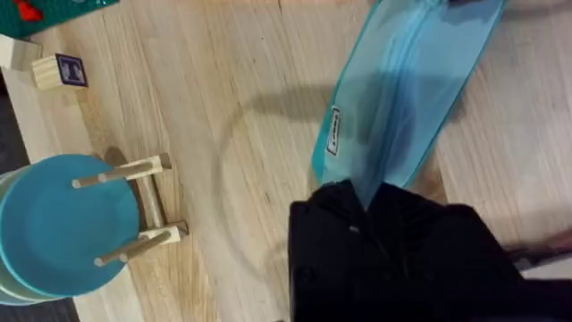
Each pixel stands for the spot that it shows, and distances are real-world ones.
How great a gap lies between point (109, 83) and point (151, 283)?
20.7 cm

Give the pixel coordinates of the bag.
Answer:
(403, 80)

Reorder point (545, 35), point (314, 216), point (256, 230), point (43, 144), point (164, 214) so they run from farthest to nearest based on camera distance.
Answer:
point (43, 144), point (164, 214), point (256, 230), point (545, 35), point (314, 216)

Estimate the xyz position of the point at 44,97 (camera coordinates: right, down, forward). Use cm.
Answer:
(-25.3, -7.1, 34.4)

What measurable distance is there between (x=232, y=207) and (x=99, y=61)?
7.70 inches

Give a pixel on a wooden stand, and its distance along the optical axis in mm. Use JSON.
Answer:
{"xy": [155, 202], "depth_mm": 318}

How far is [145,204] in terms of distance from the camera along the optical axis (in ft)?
1.069

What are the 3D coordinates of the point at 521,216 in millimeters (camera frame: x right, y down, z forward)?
(181, 40, 247)

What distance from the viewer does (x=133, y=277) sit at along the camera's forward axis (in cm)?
34.4

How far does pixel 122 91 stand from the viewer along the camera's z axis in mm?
319

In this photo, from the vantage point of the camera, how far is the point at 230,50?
0.287m

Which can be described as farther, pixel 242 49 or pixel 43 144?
pixel 43 144

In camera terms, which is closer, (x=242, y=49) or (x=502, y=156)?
(x=502, y=156)

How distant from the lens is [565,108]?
0.232 metres

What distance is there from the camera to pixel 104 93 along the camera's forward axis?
325 mm

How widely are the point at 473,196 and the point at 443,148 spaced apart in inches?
1.70

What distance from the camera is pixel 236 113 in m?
0.293

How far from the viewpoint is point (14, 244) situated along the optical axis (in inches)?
8.88

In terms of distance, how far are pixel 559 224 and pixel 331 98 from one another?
0.195m

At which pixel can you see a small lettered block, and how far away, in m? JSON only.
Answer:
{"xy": [69, 69], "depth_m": 0.309}
